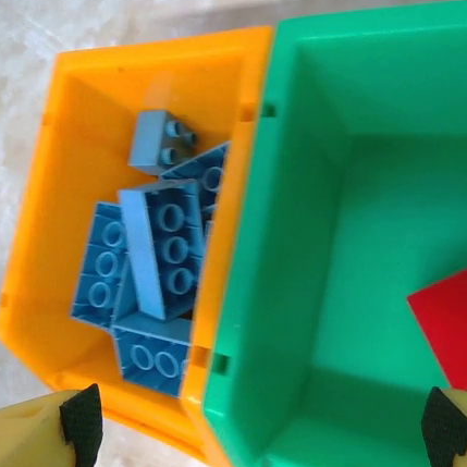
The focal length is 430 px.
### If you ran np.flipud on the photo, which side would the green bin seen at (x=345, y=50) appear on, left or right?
Right

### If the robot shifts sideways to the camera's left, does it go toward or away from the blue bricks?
Toward

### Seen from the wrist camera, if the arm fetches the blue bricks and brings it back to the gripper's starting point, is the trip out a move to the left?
Yes

